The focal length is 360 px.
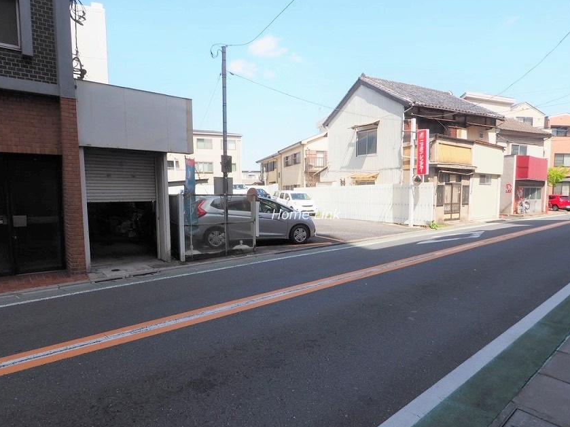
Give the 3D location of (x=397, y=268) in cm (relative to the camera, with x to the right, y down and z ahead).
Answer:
(238, 116, 751)

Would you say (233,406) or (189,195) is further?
(189,195)

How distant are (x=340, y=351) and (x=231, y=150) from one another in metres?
38.7

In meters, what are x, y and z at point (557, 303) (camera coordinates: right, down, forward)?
(4.13, 1.37, 5.25)

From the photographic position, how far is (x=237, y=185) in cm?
3264

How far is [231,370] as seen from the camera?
353cm

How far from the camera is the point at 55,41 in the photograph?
25.9 feet

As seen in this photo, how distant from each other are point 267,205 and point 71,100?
5.83 meters

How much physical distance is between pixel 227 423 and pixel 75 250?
6639 mm

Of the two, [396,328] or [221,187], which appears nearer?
[396,328]

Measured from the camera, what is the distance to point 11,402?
125 inches

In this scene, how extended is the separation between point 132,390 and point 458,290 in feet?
16.4

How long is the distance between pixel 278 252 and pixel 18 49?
726cm

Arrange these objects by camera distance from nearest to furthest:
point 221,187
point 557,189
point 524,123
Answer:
1. point 221,187
2. point 524,123
3. point 557,189

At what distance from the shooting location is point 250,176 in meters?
69.2

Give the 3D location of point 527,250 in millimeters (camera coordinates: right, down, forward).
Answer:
(6634, 1000, 9525)

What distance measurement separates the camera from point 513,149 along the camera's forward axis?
29.0 meters

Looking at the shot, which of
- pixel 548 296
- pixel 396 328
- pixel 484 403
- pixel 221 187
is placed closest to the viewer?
pixel 484 403

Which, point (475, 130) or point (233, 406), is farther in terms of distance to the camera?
point (475, 130)

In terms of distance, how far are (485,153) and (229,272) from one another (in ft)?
66.3

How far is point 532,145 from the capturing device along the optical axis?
2974 cm

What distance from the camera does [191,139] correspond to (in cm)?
952

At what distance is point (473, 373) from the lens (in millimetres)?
3374
